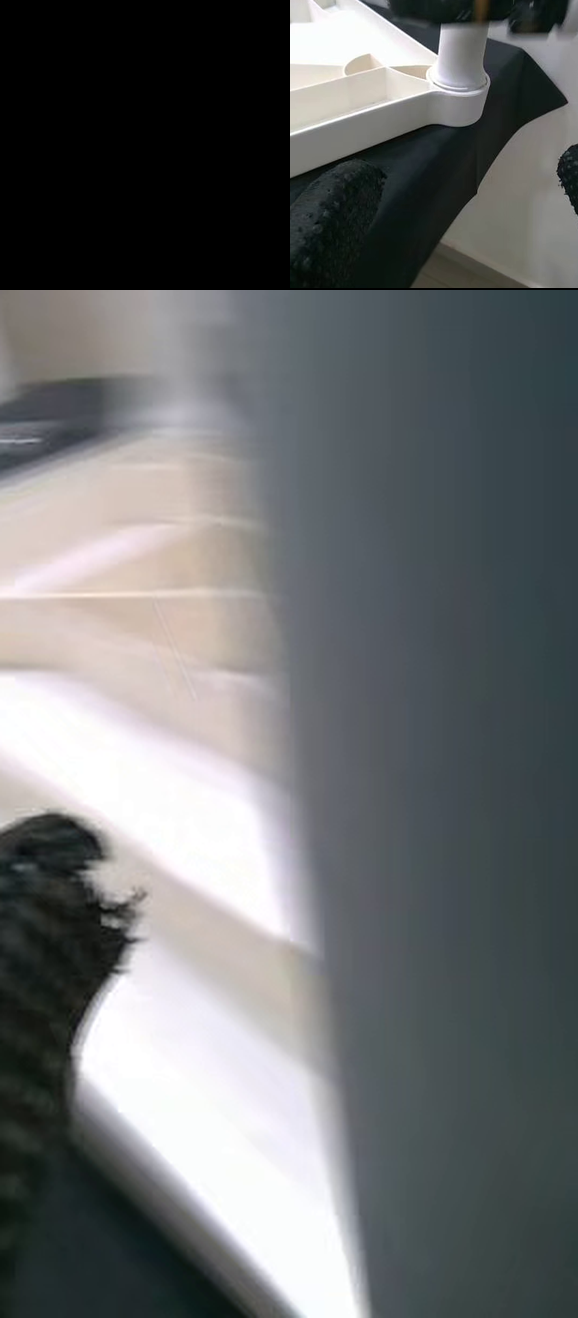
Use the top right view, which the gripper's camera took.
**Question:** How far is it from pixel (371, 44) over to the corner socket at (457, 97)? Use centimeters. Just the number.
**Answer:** 16.9

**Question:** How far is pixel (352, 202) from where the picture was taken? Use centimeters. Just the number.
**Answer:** 7.8

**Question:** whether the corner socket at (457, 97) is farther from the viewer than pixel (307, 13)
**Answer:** no

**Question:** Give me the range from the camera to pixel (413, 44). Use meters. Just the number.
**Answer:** 0.324

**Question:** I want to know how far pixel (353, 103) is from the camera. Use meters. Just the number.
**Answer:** 0.268

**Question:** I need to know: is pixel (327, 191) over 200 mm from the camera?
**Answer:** no

